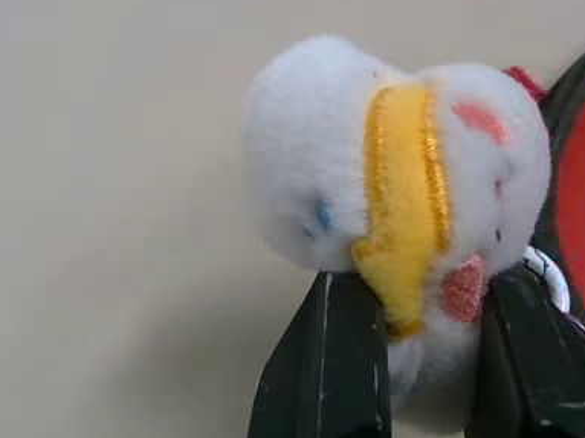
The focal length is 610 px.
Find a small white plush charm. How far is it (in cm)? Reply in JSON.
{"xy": [394, 190], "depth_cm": 7.3}
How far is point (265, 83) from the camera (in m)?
0.083
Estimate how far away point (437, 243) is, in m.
0.072
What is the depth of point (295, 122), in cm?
7.8
